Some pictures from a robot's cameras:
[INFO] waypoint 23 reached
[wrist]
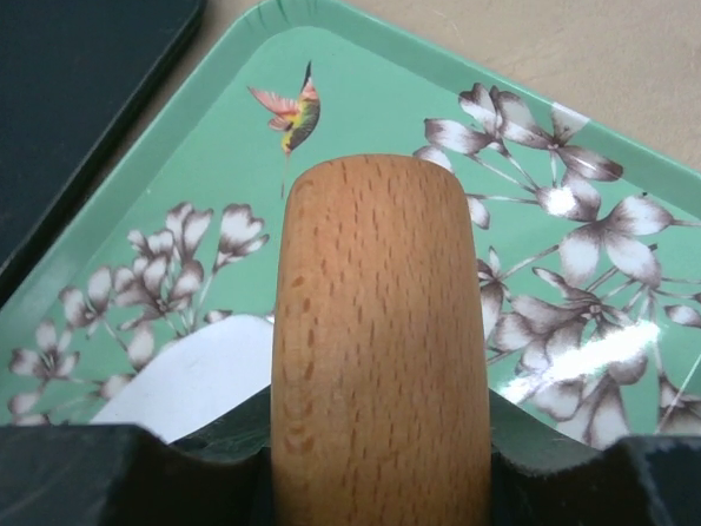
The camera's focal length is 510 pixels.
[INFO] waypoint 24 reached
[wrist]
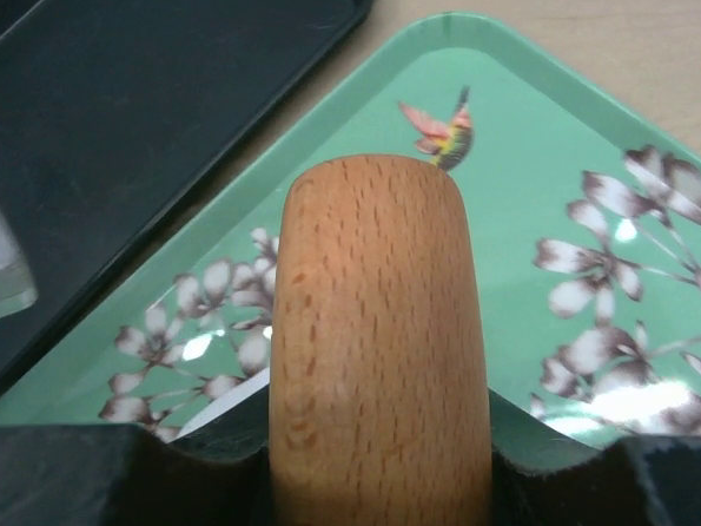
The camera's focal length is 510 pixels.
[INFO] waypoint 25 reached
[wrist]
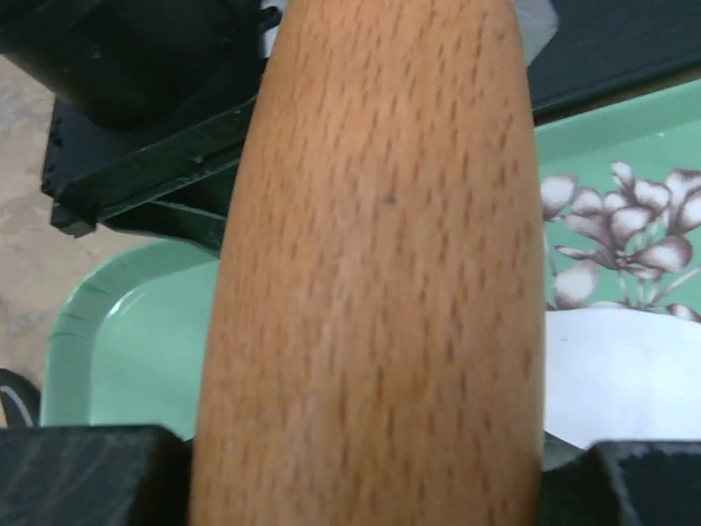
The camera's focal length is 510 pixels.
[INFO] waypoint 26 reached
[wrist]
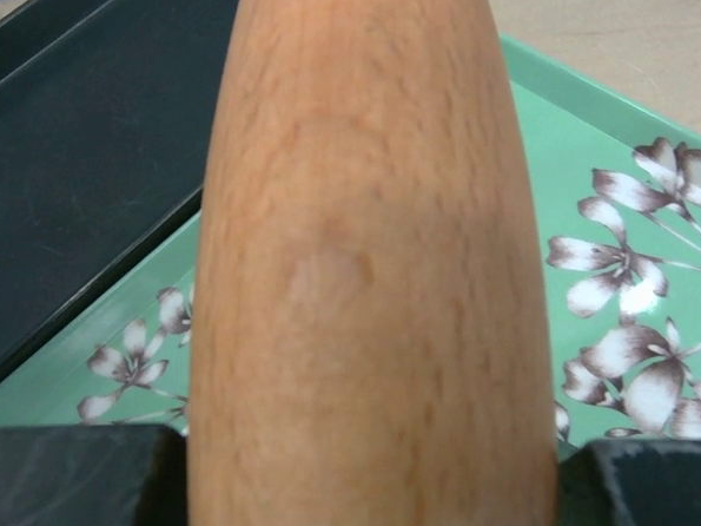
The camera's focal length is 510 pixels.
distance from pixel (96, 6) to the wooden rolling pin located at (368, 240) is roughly 43.5 centimetres
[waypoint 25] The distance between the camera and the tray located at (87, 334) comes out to 25.2 centimetres.
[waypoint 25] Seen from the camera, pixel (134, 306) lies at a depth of 25.9 centimetres.
